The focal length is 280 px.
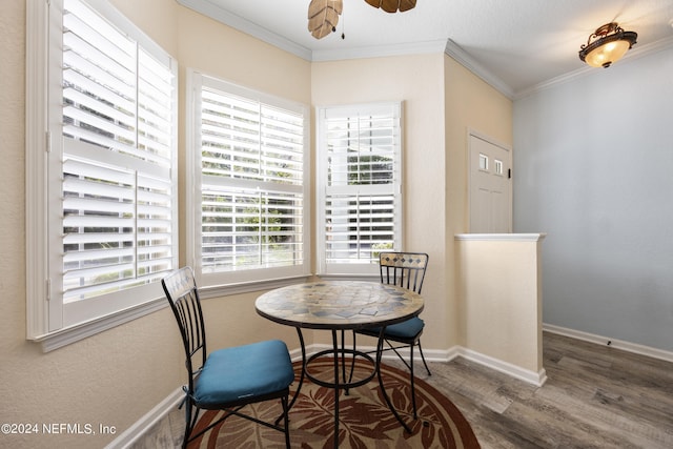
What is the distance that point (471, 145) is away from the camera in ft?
9.32

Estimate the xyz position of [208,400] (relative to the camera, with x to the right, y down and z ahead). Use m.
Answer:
(-0.54, 0.74, 1.18)

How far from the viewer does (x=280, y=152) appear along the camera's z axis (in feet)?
8.02

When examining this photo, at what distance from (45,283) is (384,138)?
2421 mm

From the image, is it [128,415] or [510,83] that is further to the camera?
[510,83]

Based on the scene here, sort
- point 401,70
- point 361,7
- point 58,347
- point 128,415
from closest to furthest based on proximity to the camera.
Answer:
point 58,347, point 128,415, point 361,7, point 401,70

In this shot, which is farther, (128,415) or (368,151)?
(368,151)

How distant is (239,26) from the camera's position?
7.38ft

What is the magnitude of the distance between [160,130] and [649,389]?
388 cm

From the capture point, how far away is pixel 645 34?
2.42 metres

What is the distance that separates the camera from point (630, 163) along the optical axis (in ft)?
8.84

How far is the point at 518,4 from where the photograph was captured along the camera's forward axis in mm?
2125

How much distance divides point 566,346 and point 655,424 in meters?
1.18

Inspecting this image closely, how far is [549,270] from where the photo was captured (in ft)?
10.6

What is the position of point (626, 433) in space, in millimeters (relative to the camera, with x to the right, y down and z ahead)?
(1670, 1206, 1601)

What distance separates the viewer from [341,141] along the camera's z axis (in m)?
2.63

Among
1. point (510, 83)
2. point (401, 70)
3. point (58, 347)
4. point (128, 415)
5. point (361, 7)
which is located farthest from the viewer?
point (510, 83)

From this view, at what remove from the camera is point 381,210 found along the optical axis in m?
2.60

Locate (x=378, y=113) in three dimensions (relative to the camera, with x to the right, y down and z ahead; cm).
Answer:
(39, -104, 260)

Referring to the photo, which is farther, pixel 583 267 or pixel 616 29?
pixel 583 267

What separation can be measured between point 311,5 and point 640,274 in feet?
11.9

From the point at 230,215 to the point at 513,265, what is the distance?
90.8 inches

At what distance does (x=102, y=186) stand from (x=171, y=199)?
1.61ft
